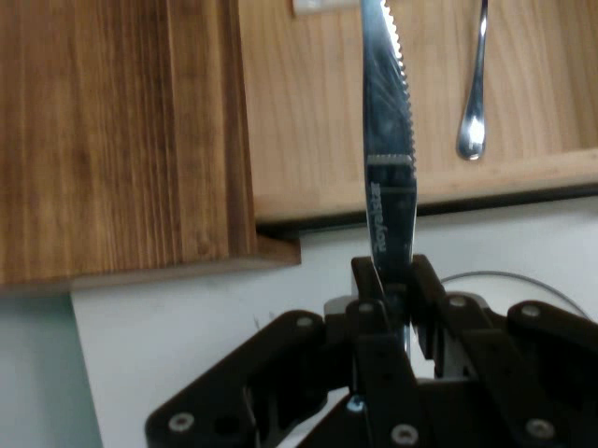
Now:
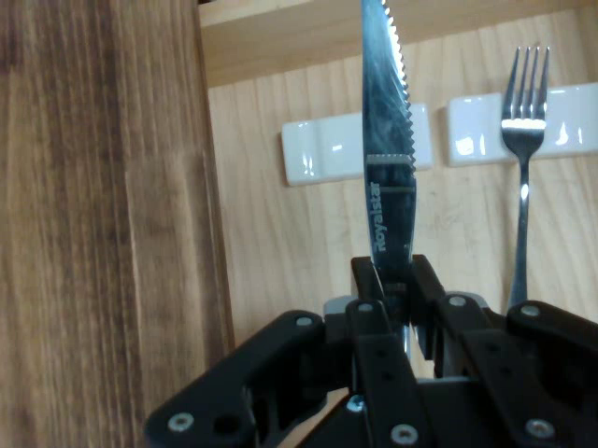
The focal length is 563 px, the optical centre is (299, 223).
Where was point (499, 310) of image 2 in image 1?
[460, 111]
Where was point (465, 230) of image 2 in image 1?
[437, 48]
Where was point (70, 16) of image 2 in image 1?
out of view
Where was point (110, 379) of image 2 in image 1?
[149, 123]
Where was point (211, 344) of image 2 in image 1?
[227, 94]
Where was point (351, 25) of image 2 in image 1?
out of view
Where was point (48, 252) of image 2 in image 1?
[103, 31]
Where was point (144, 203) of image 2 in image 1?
out of view
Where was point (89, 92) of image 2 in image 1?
out of view
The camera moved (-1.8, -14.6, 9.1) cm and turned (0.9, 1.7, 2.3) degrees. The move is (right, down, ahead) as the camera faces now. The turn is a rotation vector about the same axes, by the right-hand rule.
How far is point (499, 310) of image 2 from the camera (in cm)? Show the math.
Match in image 1: (460, 111)
Lens distortion: small
Without the rotation = (460, 111) rotated by (-0.9, -1.7, -2.3) degrees = (437, 115)
Parallax in y = 115 - 310 = -195 px
Pixels from centre = 115 - 223 = -108 px
Depth = (focal length × move down - pixels from centre × move ahead) / parallax = (563 × (-14.6) - (-108) × 9.1) / (-195) = (-8219.8 - (-982.8)) / (-195) = -7237 / (-195) = 37.1 cm
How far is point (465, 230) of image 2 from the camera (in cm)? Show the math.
Match in image 1: (437, 48)
Lens distortion: small
Without the rotation = (437, 48) rotated by (-0.9, -1.7, -2.3) degrees = (412, 54)
Parallax in y = 54 - 230 = -176 px
Pixels from centre = 54 - 223 = -169 px
Depth = (focal length × move down - pixels from centre × move ahead) / parallax = (563 × (-14.6) - (-169) × 9.1) / (-176) = (-8219.8 - (-1537.9)) / (-176) = -6681.9 / (-176) = 38.0 cm
